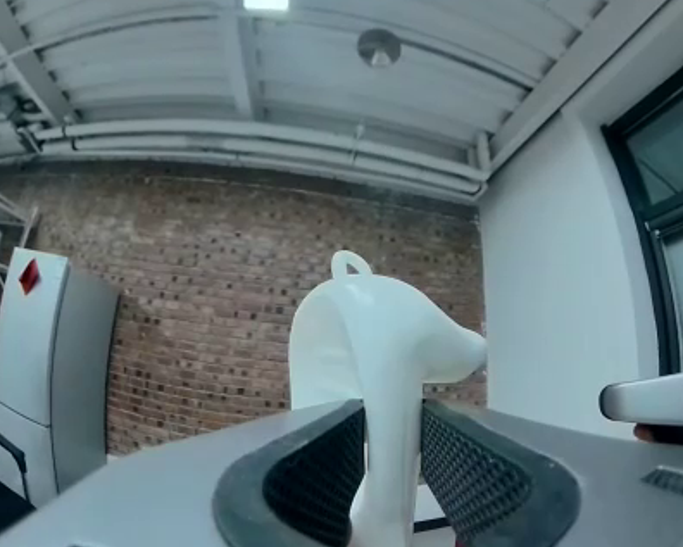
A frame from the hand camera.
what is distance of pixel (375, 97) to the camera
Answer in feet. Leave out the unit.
5.0
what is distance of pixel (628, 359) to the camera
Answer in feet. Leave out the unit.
2.1
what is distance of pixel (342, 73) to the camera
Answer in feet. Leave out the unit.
4.6
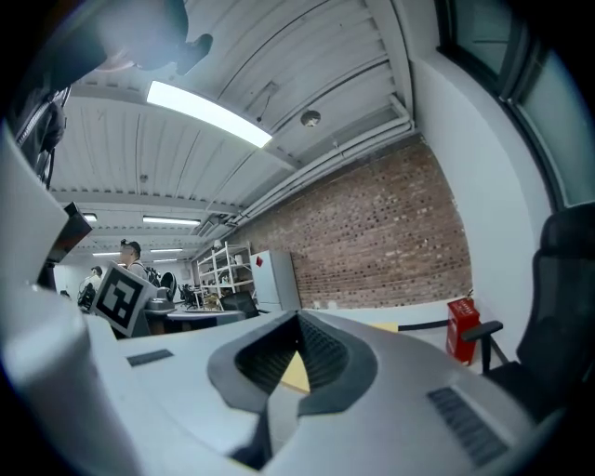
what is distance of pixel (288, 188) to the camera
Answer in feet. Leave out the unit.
7.3
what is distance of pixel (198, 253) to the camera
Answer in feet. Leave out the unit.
14.4
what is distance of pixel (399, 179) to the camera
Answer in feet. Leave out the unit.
5.0
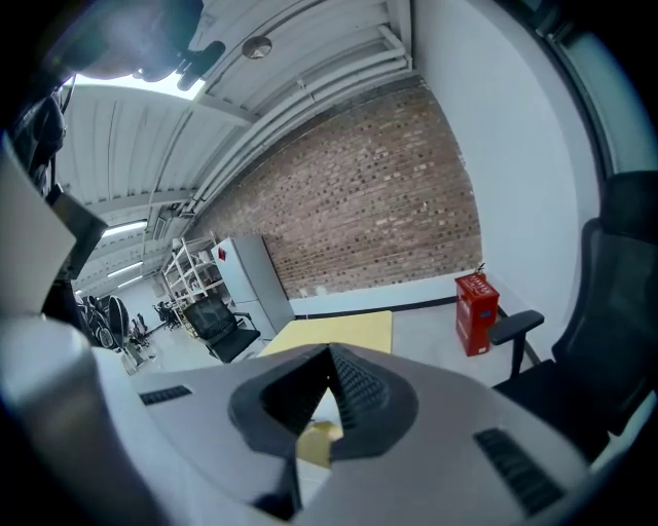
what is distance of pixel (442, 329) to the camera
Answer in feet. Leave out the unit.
4.0
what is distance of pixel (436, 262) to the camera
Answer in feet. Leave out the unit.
4.8
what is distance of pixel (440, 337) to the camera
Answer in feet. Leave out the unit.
3.7
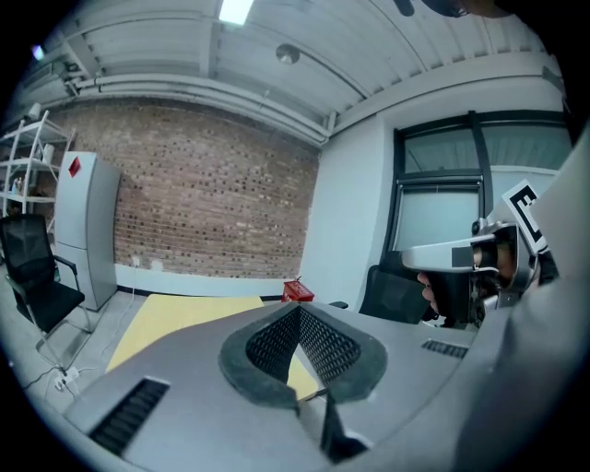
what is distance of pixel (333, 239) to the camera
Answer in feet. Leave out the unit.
5.4
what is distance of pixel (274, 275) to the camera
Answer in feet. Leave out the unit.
6.5
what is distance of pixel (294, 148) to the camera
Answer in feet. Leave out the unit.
6.1
